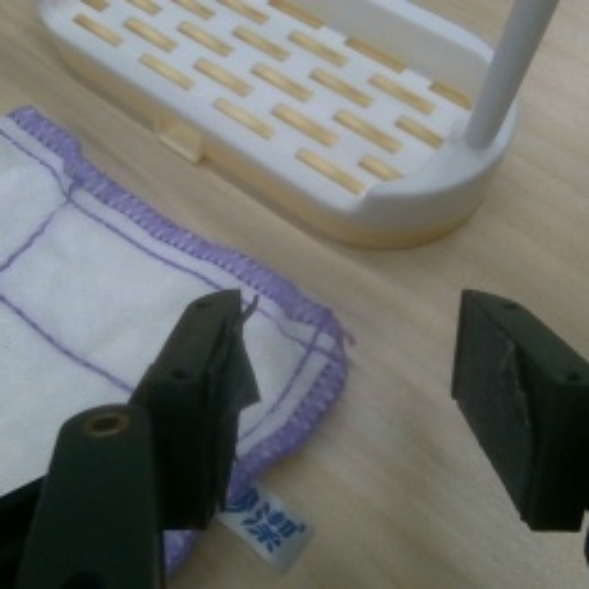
The object referred to as the small label is roughly 1.9cm long.
In camera coordinates, the small label has a depth of 12.4cm.
The real-world width of the small label is close to 1.1cm.
